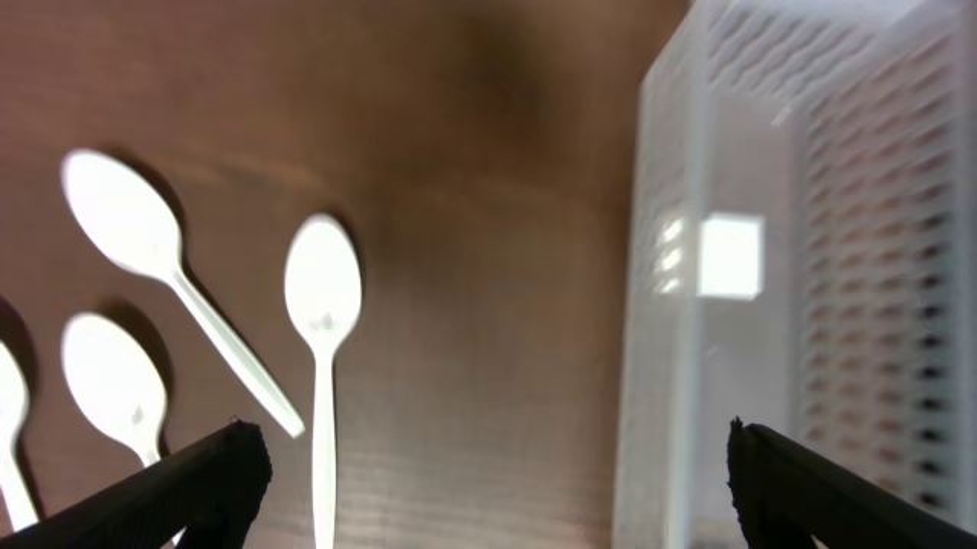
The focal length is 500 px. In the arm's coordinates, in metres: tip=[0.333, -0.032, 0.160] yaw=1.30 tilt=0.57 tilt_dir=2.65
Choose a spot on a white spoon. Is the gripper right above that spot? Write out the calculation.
White spoon: pixel (116, 388)
Where the gripper would land: (442, 368)
Offset right in the image ≈ -0.159 m
Offset up in the image ≈ -0.010 m
Image right, in the arm's axes = (cos(yaw), sin(yaw)) = (cos(1.30), sin(1.30)) = (0.267, 0.964)
Image up, in the arm's axes = (-sin(yaw), cos(yaw)) = (-0.964, 0.267)
Move = offset right × image right + offset up × image up = -0.159 × (0.267, 0.964) + (-0.010) × (-0.964, 0.267) = (-0.033, -0.156) m
New position = tip + move = (0.333, -0.032) + (-0.033, -0.156) = (0.300, -0.188) m
Distance to move = √((-0.033)² + (-0.156)²) = 0.159 m
Lined up (within 0.02 m)? 0.159 ≥ 0.02, so no
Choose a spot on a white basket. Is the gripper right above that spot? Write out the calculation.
White basket: pixel (802, 279)
Where the gripper would land: (442, 368)
Offset right in the image ≈ 0.216 m
Offset up in the image ≈ 0.053 m
Image right, in the arm's axes = (cos(yaw), sin(yaw)) = (cos(1.30), sin(1.30)) = (0.267, 0.964)
Image up, in the arm's axes = (-sin(yaw), cos(yaw)) = (-0.964, 0.267)
Move = offset right × image right + offset up × image up = 0.216 × (0.267, 0.964) + 0.053 × (-0.964, 0.267) = (0.007, 0.222) m
New position = tip + move = (0.333, -0.032) + (0.007, 0.222) = (0.340, 0.190) m
Distance to move = √(0.007² + 0.222²) = 0.222 m
Lined up (within 0.02 m)? 0.222 ≥ 0.02, so no
